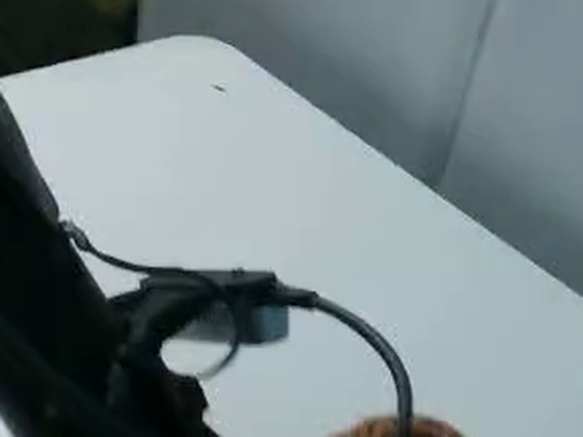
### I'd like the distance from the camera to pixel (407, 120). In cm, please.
Looking through the camera, pixel (407, 120) is about 102.9 centimetres away.

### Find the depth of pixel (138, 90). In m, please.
The distance from the camera to pixel (138, 90) is 1.020 metres.

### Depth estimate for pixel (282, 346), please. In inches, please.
From the viewpoint of this photo, pixel (282, 346) is 30.8 inches away.

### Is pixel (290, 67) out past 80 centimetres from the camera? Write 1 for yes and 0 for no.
1

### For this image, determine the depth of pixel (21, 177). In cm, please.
The camera is separated from pixel (21, 177) by 43.5 centimetres.

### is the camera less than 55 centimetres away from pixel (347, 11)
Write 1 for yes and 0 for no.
0

